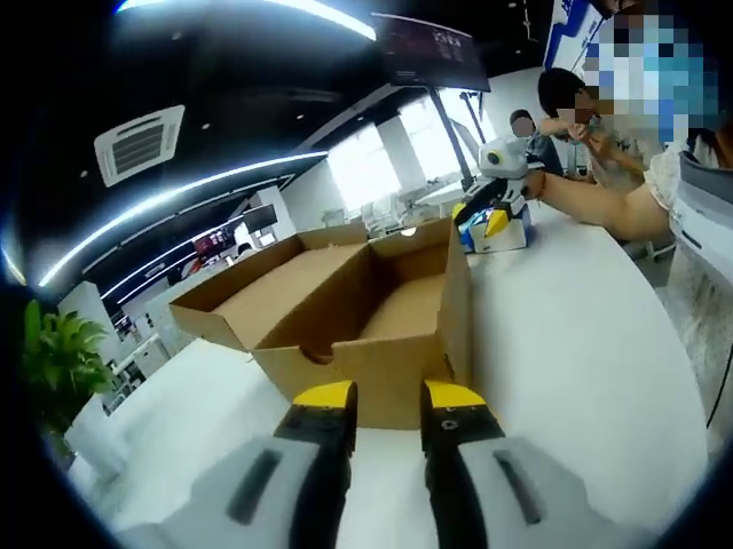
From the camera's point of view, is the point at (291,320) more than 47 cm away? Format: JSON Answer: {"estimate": false}
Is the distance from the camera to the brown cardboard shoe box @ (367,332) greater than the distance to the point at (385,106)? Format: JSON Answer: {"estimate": false}
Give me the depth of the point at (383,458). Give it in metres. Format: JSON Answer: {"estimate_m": 0.14}
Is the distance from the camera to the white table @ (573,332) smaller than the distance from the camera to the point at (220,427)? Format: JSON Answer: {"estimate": true}
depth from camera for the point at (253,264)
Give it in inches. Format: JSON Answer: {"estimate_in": 14}
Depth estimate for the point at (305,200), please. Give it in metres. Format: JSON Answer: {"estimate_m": 5.60}
